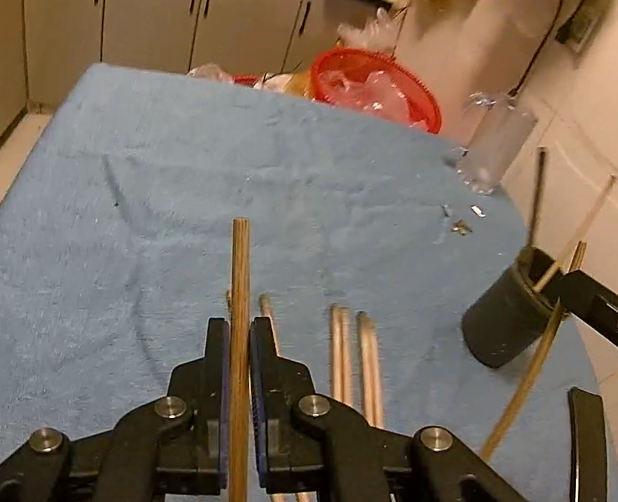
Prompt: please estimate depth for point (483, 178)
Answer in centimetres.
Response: Maybe 59.2cm.

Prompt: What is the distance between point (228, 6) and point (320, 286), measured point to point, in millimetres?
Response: 1294mm or so.

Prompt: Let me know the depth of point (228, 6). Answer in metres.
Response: I'd estimate 1.225m.

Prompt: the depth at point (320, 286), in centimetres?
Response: It's roughly 35.4cm from the lens.

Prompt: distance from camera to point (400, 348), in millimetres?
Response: About 342mm.

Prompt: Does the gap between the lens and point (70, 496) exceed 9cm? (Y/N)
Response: N

